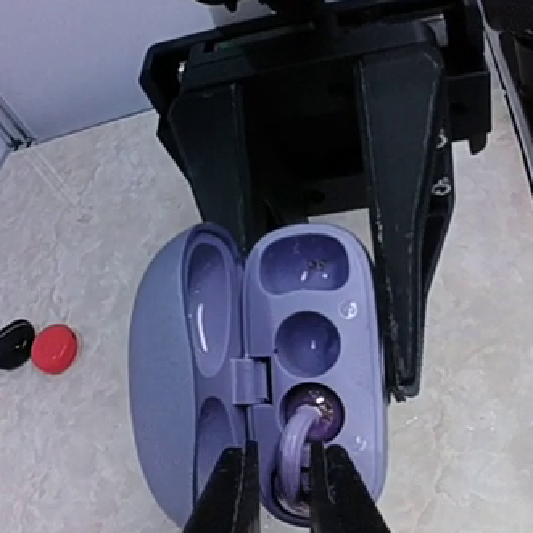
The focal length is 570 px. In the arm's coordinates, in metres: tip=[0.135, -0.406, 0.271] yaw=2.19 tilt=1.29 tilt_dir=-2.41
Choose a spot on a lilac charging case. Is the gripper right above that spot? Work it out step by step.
Lilac charging case: at (232, 337)
Spot straight below the gripper: (294, 476)
Gap right in the image ~ -0.008 m
Gap up in the image ~ 0.027 m
Image right, in the arm's axes = (cos(yaw), sin(yaw)) = (cos(2.19), sin(2.19)) = (-0.580, 0.814)
Image up, in the arm's axes = (-sin(yaw), cos(yaw)) = (-0.814, -0.580)
Move = gap right * image right + gap up * image up = -0.008 * (-0.580, 0.814) + 0.027 * (-0.814, -0.580) = (-0.017, -0.022) m
New position = tip + move = (0.135, -0.406) + (-0.017, -0.022) = (0.118, -0.428) m
Distance to move = sqrt((-0.017)**2 + (-0.022)**2) = 0.028 m
Lined up (within 0.02 m)? 0.028 >= 0.02, so no
